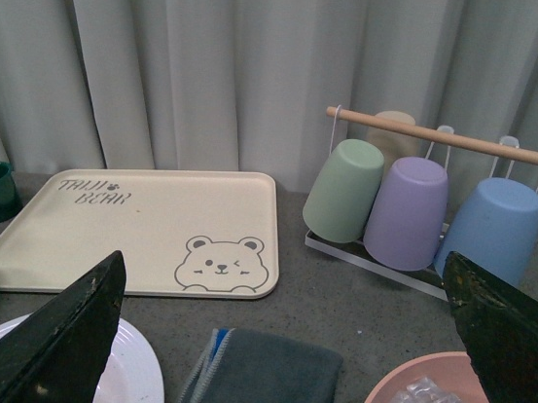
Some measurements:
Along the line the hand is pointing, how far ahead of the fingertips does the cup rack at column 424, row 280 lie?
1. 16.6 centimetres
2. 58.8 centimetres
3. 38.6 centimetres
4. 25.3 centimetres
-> 4
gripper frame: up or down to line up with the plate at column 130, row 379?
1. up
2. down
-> 2
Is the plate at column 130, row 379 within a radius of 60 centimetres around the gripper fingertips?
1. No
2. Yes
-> 2
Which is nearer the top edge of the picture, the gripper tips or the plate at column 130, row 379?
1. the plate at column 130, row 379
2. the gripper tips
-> 2
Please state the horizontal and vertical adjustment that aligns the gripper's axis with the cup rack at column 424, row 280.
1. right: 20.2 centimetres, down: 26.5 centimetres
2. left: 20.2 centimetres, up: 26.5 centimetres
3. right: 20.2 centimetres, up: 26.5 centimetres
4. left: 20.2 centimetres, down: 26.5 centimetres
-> 1
